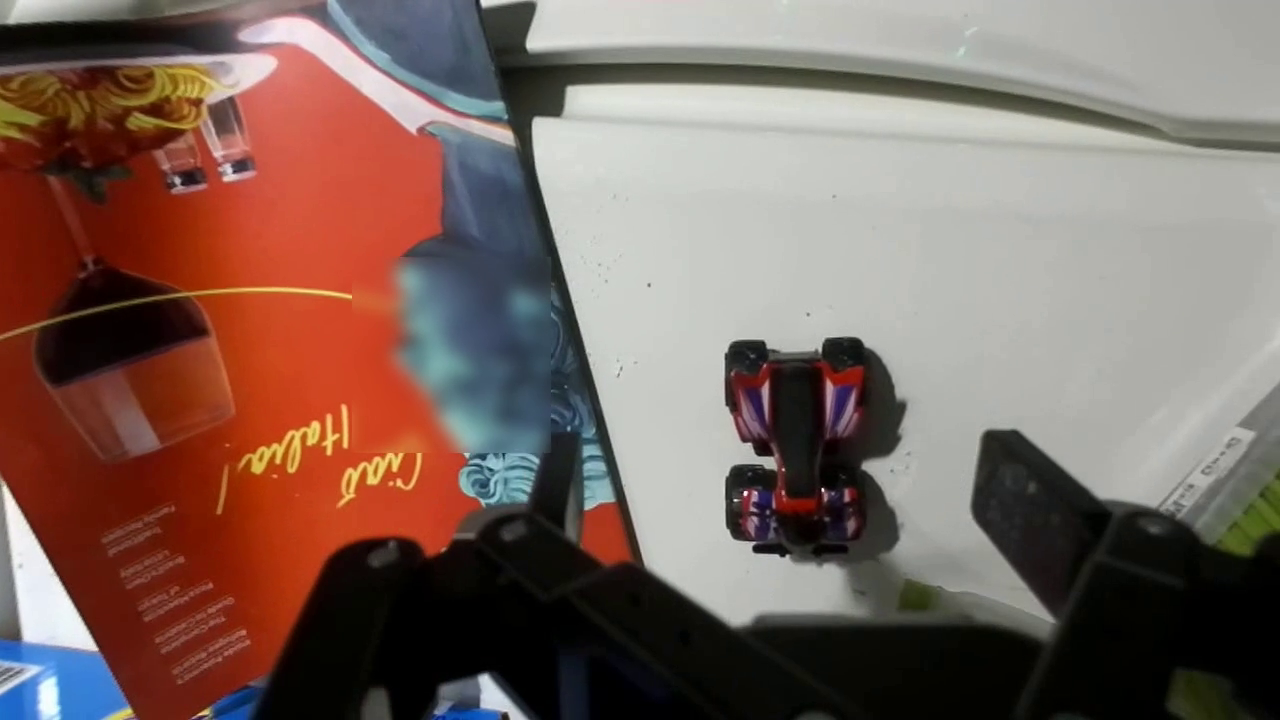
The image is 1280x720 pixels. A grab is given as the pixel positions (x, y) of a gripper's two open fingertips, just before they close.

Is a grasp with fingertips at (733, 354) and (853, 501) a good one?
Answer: No

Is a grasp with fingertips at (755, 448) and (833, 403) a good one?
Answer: No

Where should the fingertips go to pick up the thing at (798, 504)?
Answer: [[697, 424], [893, 432]]

